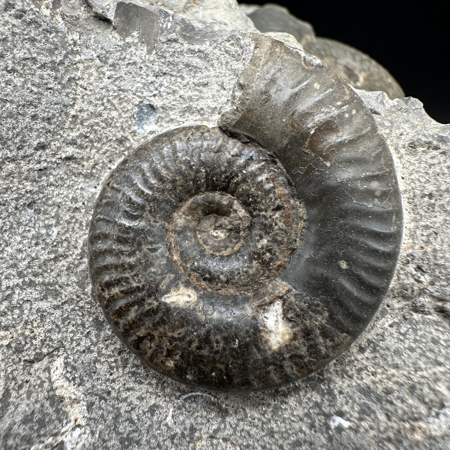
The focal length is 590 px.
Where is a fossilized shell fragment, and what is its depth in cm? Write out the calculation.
Location: (250, 231)
Edges: (150, 366), (353, 93)
Size in pixels = √((353 - 150)² + (366 - 93)²) = 340 px
Actual size ≈ 4.2 cm
Depth = focal length × actual size / size in pixels = 590 × 4.2 / 340 = 7.3 cm
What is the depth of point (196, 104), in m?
0.079
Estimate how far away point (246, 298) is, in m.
0.073
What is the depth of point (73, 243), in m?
0.080
